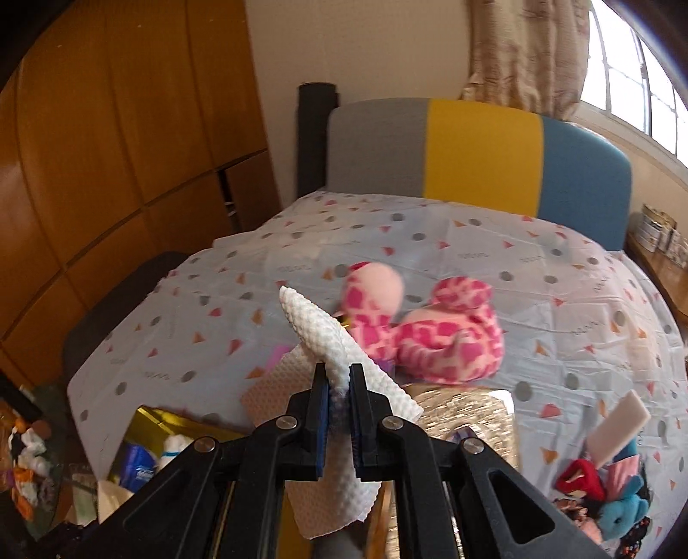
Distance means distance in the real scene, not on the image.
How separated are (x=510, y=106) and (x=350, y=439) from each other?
42.20 inches

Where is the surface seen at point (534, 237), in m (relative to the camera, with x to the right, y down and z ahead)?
(0.492, -0.156, 0.516)

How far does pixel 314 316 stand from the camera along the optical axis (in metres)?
0.119

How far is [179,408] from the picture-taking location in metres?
0.323

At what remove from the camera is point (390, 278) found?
0.961 ft

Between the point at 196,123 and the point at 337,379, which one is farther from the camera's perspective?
the point at 196,123

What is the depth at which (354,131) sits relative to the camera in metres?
0.804

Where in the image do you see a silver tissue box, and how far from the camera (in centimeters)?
[465, 413], 18.5 centimeters

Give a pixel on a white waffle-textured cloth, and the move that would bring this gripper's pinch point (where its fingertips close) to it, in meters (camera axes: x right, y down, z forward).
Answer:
(318, 326), offset (-0.010, -0.024, -0.012)

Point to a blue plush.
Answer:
(619, 507)

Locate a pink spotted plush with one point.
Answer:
[447, 339]

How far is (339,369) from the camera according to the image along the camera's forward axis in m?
0.107

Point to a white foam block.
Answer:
(619, 423)

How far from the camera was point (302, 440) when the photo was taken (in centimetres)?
7.3

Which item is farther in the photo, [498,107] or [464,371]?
[498,107]

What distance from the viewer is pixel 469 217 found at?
59.0cm

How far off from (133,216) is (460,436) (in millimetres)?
1096

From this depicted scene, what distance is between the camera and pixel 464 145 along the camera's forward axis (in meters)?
0.640

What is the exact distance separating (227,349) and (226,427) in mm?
140

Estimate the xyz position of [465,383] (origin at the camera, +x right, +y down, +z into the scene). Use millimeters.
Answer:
(114, 75, 208)

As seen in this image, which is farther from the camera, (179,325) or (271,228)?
(271,228)

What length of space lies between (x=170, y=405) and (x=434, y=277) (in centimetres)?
51.3
